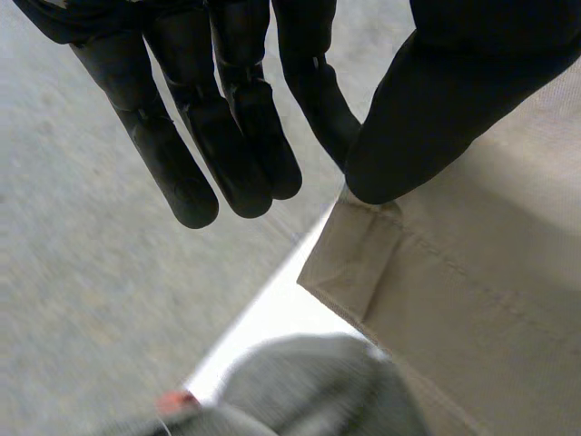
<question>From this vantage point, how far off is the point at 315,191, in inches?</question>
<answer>approximately 25.4 in</answer>
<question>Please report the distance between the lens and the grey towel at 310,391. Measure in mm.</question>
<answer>approximately 232 mm</answer>
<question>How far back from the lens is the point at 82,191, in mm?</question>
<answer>approximately 518 mm</answer>
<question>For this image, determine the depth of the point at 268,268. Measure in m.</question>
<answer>approximately 0.615 m</answer>
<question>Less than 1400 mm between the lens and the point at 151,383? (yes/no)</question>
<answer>yes</answer>
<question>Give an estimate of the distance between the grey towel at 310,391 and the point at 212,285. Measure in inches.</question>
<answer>approximately 14.9 in</answer>
